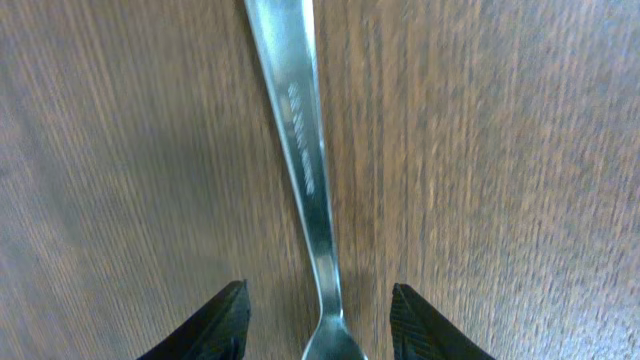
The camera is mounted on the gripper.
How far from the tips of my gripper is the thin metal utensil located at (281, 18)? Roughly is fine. ~8 cm
